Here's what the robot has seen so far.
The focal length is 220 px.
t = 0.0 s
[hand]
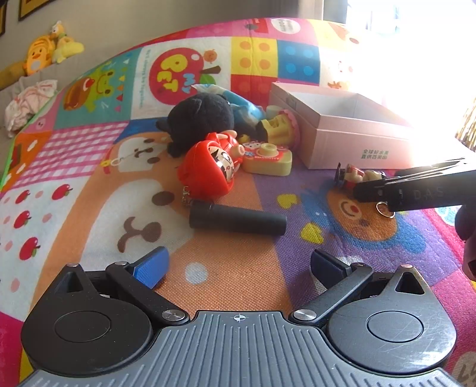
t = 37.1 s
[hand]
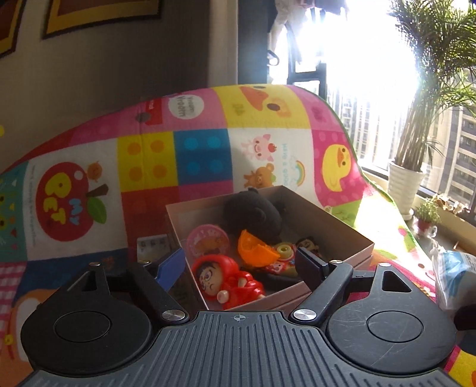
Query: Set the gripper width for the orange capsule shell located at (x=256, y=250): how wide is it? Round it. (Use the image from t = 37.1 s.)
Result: 0.03 metres
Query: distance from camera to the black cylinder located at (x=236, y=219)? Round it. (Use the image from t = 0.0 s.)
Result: 0.16 metres
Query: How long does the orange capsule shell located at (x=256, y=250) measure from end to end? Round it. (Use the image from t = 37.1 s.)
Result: 0.05 metres
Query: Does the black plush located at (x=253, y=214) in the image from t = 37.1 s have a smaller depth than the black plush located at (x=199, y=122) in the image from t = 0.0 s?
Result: No
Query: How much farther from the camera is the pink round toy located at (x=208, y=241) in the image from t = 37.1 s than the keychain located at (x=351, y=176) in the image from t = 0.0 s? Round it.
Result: 0.07 metres
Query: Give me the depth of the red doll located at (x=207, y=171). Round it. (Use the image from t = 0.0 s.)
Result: 0.17 metres
